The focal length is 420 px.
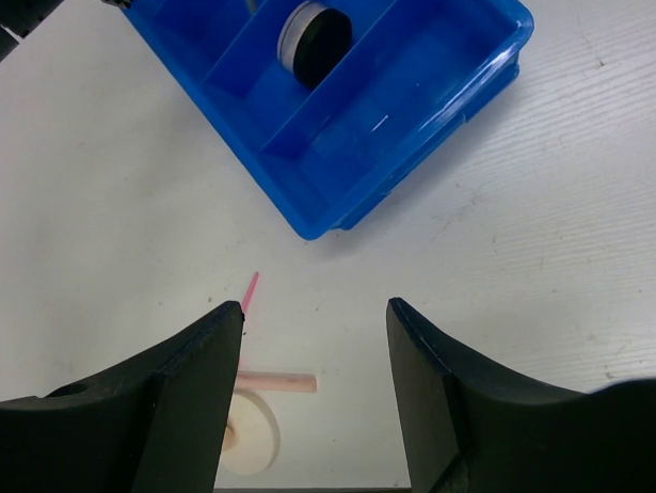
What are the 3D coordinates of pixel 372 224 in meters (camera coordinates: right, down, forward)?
(0.039, -0.019, 0.371)

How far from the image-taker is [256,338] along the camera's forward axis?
0.42 metres

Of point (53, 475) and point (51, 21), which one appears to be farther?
point (51, 21)

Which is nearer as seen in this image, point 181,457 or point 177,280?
point 181,457

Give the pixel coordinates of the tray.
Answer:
[412, 132]

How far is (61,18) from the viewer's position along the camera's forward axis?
0.49m

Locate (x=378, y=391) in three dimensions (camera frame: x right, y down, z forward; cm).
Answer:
(4.6, 13.1, 38.0)

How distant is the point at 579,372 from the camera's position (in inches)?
12.53

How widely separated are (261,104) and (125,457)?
37.2 cm

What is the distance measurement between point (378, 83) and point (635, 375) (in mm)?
298

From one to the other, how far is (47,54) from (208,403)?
22.52 inches

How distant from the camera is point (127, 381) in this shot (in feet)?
0.26

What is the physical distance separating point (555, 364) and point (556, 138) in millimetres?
173

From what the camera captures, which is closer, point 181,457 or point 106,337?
point 181,457

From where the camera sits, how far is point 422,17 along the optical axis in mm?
324

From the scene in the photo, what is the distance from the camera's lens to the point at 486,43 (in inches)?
12.13

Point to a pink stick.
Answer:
(251,290)

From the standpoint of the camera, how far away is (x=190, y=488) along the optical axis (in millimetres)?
93

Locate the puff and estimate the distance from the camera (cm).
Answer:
[252,431], 42.2 cm

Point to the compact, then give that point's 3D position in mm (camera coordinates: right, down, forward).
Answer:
(317, 37), at (-8, -156, 316)

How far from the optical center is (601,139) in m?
0.30
